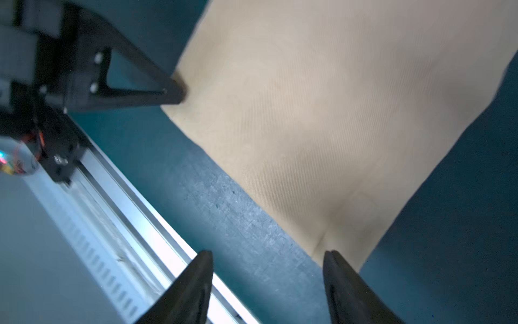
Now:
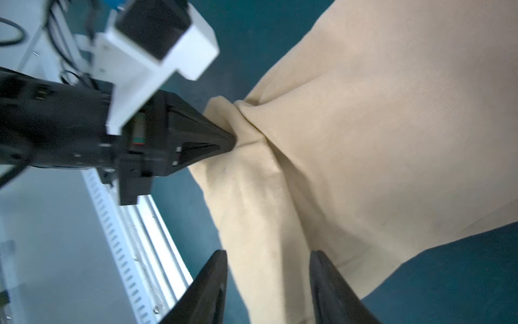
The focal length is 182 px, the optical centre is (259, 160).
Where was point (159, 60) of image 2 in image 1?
moved
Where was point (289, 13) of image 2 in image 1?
out of view
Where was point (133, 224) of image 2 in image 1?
[108, 219]
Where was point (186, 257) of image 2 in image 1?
[183, 231]
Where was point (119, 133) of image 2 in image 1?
out of view
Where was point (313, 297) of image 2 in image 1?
on the gripper
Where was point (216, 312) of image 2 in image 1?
on the gripper
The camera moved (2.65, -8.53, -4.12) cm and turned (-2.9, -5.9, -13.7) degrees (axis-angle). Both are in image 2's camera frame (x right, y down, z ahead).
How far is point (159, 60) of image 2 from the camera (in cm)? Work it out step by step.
In image 1: it moved, so can't triangulate
Depth by eye ~ 10.2 cm
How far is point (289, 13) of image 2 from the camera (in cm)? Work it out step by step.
In image 1: out of view, so can't triangulate
Depth by eye ~ 21.2 cm
